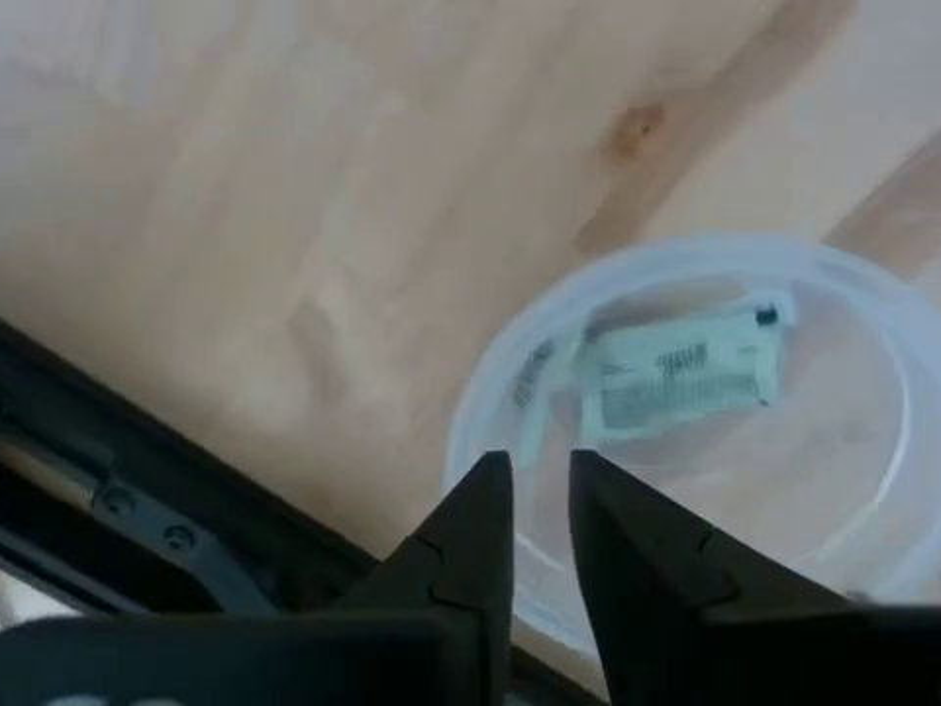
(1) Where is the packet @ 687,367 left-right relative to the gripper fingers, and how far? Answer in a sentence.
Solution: Measured sideways from the fingers, the position of the packet @ 687,367 is 4.6 cm to the right.
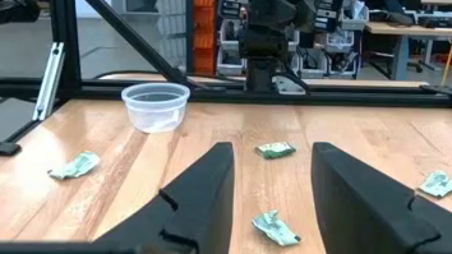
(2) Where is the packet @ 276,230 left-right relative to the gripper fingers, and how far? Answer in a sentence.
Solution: Measured sideways from the fingers, the position of the packet @ 276,230 is 3.2 cm to the right.
